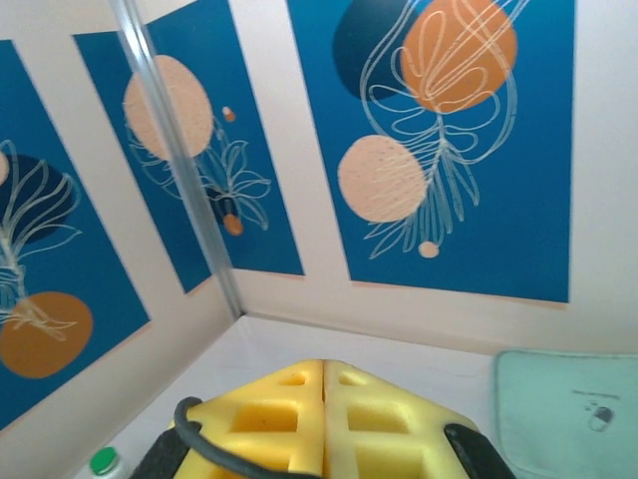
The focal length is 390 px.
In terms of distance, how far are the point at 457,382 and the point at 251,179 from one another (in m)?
0.597

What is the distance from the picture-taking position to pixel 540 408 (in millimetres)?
528

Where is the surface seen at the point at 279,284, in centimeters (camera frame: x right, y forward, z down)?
(-9.6, 101.3, 11.7)

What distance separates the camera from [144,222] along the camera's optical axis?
0.904m

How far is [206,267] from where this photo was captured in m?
1.062

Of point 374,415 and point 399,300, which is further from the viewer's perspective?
point 399,300

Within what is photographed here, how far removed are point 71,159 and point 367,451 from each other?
89.0cm

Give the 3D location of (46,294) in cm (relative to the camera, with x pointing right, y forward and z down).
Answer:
(-51.8, 74.2, 10.6)

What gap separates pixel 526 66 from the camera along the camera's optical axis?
525 millimetres

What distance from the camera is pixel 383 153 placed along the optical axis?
2.280 feet

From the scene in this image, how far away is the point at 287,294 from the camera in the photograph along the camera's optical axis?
1012 mm

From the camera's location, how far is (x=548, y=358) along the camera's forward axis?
0.595 metres

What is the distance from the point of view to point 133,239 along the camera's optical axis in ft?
2.904

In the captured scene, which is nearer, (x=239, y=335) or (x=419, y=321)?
(x=419, y=321)

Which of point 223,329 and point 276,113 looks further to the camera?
point 223,329

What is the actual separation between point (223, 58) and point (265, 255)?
1.507 feet

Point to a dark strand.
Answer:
[194,429]

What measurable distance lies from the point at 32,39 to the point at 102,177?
0.879 ft
